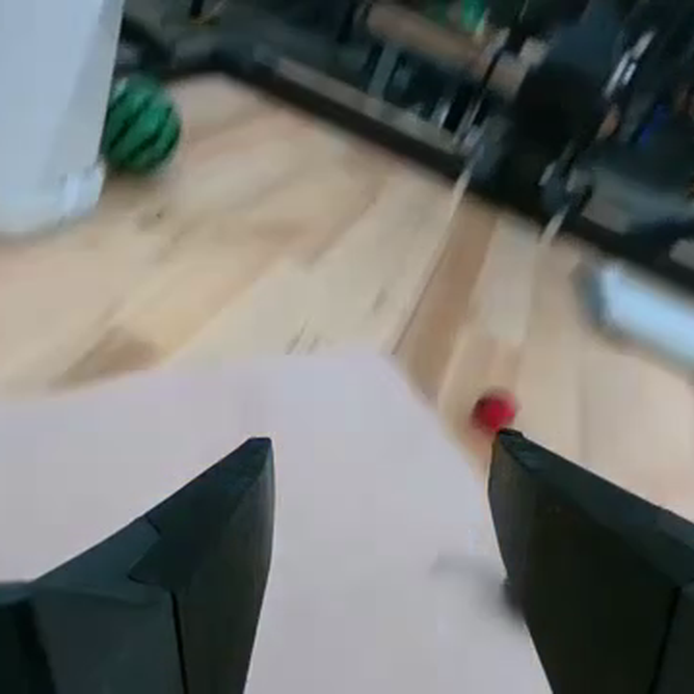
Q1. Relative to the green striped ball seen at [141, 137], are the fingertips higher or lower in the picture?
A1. Lower

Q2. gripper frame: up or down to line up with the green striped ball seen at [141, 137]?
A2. Up

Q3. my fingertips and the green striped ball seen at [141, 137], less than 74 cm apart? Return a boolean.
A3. True

